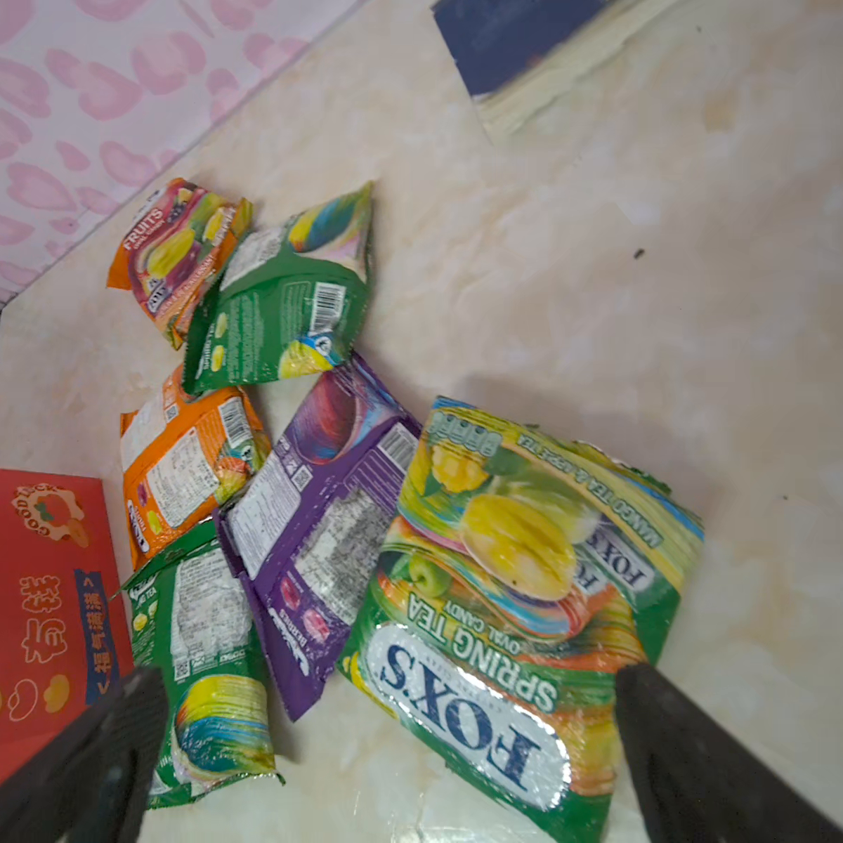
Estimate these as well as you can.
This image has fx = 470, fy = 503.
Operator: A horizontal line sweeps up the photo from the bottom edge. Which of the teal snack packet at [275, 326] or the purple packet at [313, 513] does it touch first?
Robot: The purple packet
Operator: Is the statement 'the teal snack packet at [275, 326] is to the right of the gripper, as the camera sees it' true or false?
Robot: False
